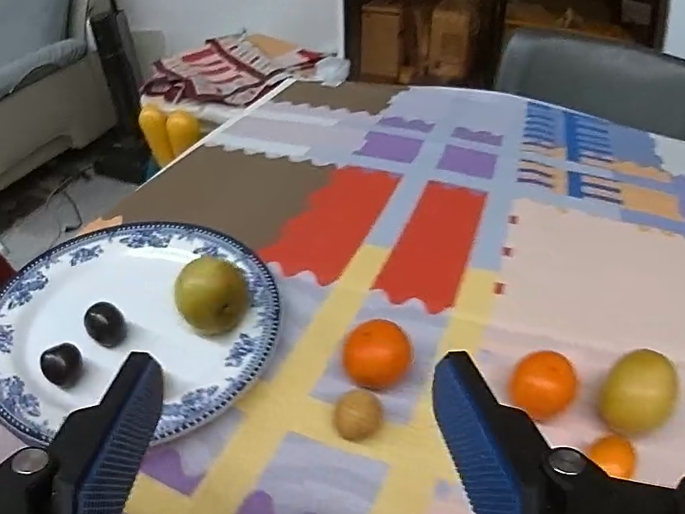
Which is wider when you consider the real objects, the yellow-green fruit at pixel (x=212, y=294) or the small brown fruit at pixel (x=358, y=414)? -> The yellow-green fruit
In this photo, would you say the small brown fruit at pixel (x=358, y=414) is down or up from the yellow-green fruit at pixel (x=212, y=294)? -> Down
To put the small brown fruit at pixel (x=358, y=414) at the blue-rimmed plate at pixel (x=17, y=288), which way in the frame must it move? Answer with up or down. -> Up
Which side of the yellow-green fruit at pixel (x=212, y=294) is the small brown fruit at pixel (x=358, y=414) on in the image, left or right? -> Right
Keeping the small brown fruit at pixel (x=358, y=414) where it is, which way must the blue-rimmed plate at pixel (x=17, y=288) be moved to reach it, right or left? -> Right
